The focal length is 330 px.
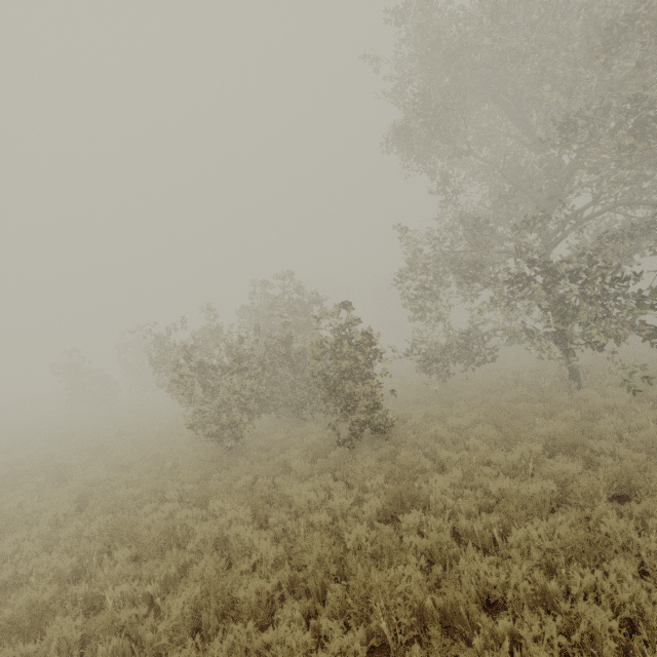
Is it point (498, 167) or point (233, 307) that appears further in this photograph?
point (233, 307)

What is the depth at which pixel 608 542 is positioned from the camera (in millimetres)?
4699

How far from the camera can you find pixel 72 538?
6977mm

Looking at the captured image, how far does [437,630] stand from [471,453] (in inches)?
210

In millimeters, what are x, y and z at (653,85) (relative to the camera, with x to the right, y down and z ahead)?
(7858, -5872, 7945)

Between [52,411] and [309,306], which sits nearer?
[309,306]

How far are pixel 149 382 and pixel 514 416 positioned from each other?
3220cm

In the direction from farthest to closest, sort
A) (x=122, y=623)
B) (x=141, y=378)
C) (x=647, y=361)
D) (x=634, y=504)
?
(x=141, y=378) → (x=647, y=361) → (x=634, y=504) → (x=122, y=623)

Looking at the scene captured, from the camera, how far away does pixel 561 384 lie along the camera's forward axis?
44.4 feet

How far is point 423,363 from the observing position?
14375mm

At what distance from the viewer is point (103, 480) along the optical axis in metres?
10.8

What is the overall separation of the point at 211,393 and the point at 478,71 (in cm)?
1553

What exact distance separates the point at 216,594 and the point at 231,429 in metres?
6.47

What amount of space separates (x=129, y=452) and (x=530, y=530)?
46.5ft

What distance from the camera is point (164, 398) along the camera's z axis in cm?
2822

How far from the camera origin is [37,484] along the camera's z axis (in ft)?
34.9

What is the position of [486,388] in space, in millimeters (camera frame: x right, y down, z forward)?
(6955, 2651, 14500)

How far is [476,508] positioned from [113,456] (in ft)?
40.8

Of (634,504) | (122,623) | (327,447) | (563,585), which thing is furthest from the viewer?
(327,447)

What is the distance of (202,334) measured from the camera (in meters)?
16.4

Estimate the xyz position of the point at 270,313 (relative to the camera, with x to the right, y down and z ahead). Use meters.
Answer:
(-2.88, -0.74, 16.30)

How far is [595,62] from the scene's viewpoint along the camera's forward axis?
8.32 m
